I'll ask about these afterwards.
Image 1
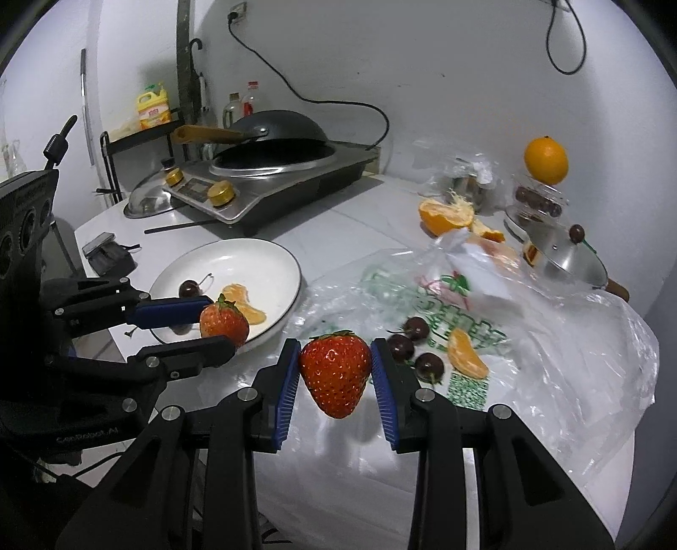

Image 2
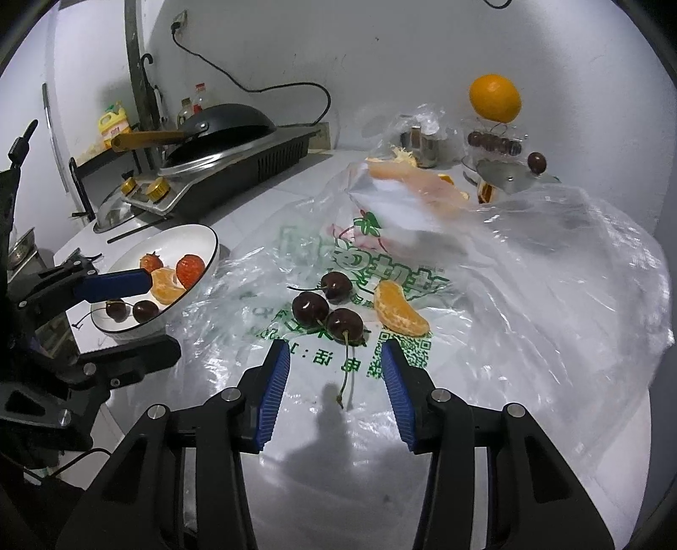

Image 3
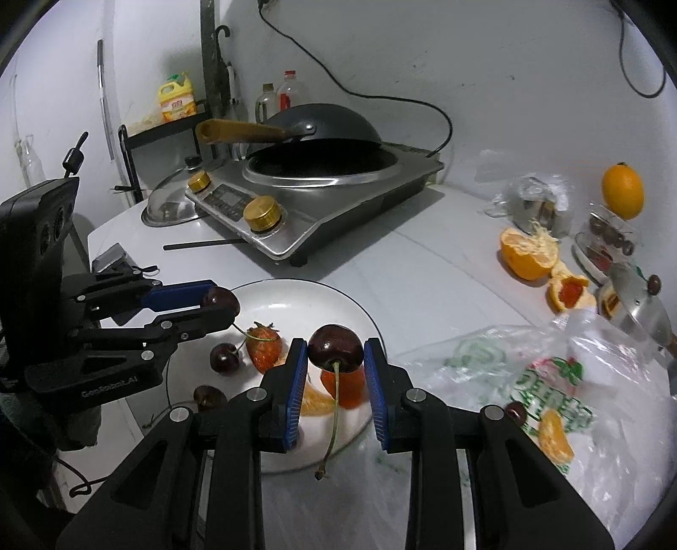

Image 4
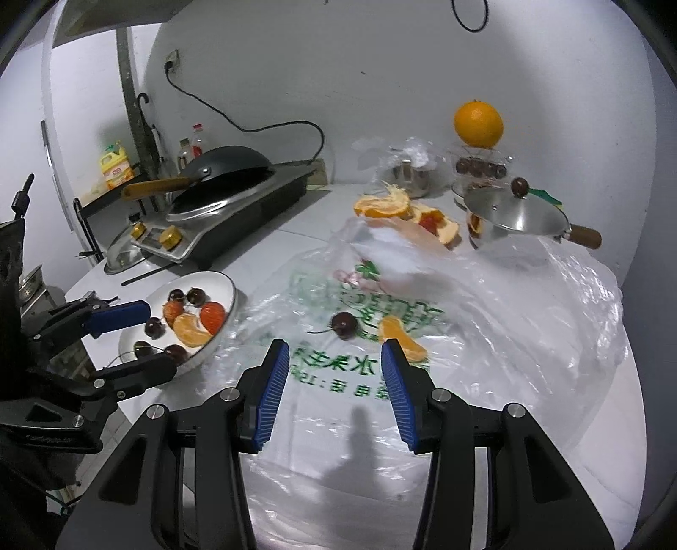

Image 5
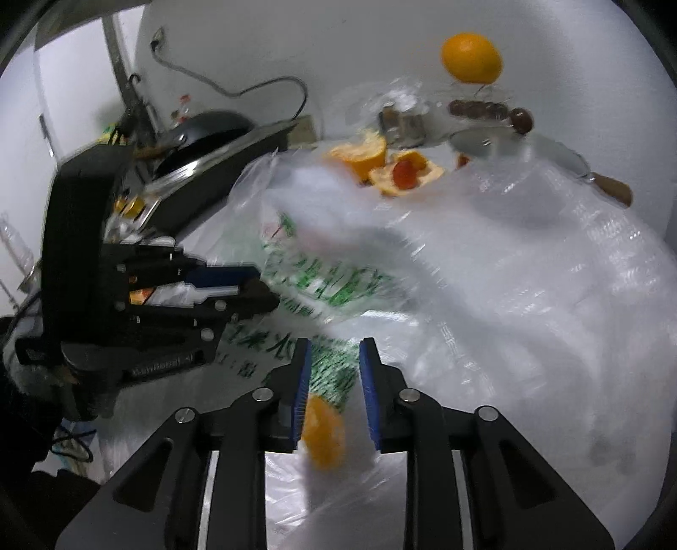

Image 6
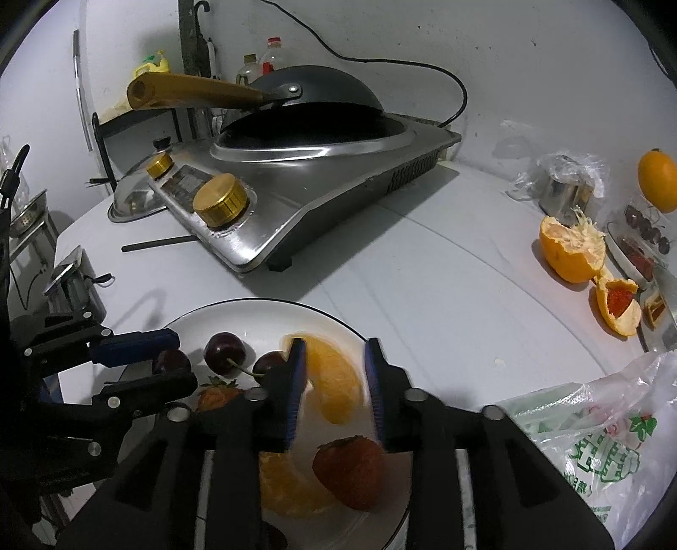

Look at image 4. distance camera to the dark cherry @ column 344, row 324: 25.3cm
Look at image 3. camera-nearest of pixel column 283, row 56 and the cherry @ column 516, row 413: the cherry @ column 516, row 413
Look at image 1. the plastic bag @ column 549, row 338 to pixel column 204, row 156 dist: 126.7cm
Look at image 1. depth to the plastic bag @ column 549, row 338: 17.1cm
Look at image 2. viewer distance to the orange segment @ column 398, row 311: 19.3cm
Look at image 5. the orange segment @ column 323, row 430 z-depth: 11.3cm
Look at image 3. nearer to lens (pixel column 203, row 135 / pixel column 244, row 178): pixel column 203, row 135
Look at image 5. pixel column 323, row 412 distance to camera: 12.1cm
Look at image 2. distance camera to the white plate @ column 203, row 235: 29.0cm
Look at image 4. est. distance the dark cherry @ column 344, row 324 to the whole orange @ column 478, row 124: 39.8cm
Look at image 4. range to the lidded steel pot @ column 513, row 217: 28.6cm
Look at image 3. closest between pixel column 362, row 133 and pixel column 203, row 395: pixel column 203, row 395
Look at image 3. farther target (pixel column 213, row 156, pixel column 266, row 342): pixel column 213, row 156
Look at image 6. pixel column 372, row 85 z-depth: 45.7cm
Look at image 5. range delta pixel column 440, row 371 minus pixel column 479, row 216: -9.8cm
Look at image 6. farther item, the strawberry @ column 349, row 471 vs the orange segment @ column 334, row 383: the orange segment
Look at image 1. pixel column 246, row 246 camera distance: 33.2cm
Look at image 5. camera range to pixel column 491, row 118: 28.2cm
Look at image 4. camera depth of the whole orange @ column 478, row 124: 34.0cm
